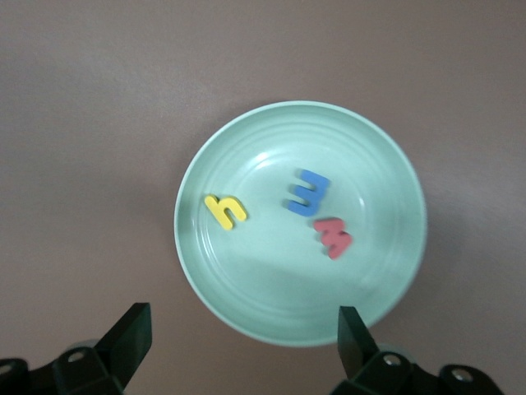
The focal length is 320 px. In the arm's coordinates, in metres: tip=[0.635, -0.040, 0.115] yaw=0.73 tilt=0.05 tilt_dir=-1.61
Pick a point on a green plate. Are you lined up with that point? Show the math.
Green plate: pixel (265, 276)
Spot straight below the gripper: (258, 255)
Gap right in the picture: about 0.006 m
Gap up in the picture: about -0.019 m
Picture right, in the arm's axes = (cos(yaw), sin(yaw)) = (cos(0.73), sin(0.73)) = (0.745, 0.667)
Picture up, in the arm's axes = (-sin(yaw), cos(yaw)) = (-0.667, 0.745)
Move = gap right * picture right + gap up * picture up = 0.006 * (0.745, 0.667) + (-0.019) * (-0.667, 0.745) = (0.017, -0.010) m
Target = tip + move = (0.635, -0.040) + (0.017, -0.010) = (0.652, -0.050) m
Length of the move = sqrt(0.017^2 + (-0.010)^2) = 0.01972 m
Lined up (within 0.02 m)? 0.01972 < 0.02, so yes
